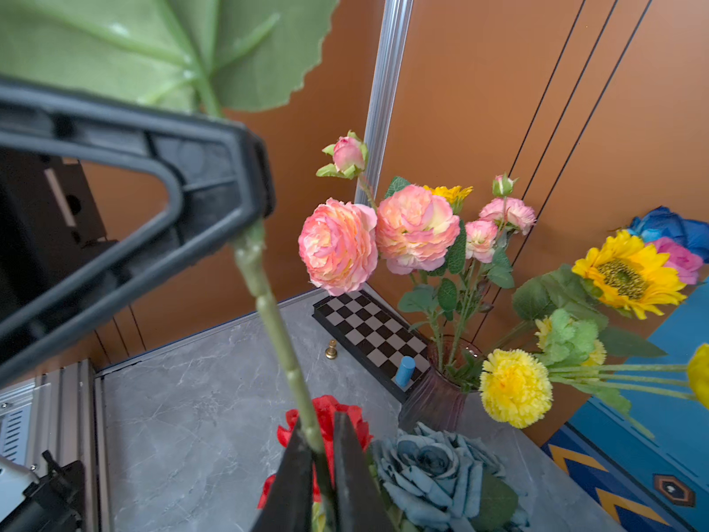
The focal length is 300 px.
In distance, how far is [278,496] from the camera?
0.063m

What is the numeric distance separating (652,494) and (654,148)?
1.670ft

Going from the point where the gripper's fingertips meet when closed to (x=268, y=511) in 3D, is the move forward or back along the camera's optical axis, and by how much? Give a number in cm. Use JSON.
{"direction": "back", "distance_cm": 3.6}

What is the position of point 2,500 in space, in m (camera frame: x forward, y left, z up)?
(0.296, 0.392, -0.244)

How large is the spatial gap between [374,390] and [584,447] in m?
0.388

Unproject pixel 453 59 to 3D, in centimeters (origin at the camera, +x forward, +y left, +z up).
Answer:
(60.0, -18.9, 37.7)

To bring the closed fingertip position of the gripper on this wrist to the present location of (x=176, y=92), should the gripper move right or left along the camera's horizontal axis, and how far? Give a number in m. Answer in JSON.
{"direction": "left", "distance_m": 0.022}

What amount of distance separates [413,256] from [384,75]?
0.590 metres

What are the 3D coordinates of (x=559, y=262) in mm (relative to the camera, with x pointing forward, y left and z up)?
(560, -352, 7)

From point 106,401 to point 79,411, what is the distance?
0.042 meters

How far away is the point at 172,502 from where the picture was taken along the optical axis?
453mm

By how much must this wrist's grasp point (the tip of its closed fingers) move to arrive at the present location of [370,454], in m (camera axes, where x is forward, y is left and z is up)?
(0.143, -0.020, -0.089)

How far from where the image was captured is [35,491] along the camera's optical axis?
31.6 centimetres

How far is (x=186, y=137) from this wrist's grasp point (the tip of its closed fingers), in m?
0.086

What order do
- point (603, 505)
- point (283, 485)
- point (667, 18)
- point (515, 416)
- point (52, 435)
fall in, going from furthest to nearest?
1. point (603, 505)
2. point (52, 435)
3. point (667, 18)
4. point (515, 416)
5. point (283, 485)

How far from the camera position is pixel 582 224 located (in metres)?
0.520

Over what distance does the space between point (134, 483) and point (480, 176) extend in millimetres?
806

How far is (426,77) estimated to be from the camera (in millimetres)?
650

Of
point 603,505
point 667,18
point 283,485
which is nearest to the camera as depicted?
point 283,485

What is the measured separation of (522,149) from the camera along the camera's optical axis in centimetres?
55.4

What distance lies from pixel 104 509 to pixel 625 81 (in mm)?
948

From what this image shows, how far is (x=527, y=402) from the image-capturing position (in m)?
0.319

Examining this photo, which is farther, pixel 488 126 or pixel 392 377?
pixel 392 377

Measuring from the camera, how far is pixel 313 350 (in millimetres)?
728

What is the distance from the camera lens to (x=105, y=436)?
501mm

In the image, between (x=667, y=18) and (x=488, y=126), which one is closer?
(x=667, y=18)
